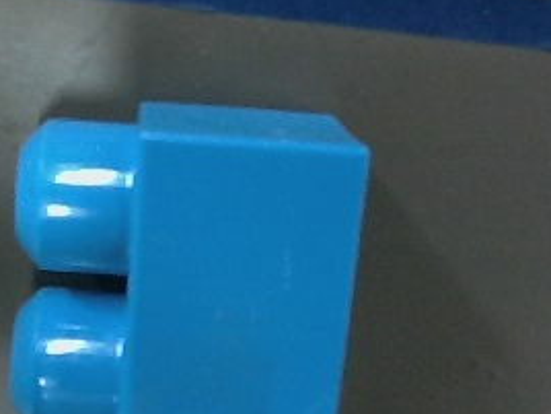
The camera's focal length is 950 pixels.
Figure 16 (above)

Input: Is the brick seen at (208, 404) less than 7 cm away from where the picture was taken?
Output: No.
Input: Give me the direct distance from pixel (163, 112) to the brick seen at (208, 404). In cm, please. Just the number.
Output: 5.0
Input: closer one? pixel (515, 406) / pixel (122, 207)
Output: pixel (122, 207)
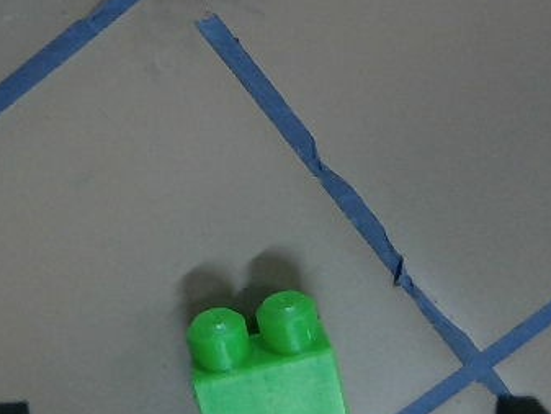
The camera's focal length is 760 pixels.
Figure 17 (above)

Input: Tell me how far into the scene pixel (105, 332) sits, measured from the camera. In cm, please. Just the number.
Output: 35.3
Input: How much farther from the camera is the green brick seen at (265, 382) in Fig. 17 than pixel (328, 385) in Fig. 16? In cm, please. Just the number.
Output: 17.5
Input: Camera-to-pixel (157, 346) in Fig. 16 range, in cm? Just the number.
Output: 15.1
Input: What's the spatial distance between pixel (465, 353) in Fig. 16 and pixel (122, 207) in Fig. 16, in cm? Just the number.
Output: 8.6
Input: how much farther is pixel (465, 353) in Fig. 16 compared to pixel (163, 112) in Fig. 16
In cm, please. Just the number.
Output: 3.5
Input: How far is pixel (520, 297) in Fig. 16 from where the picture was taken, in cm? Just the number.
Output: 19.7
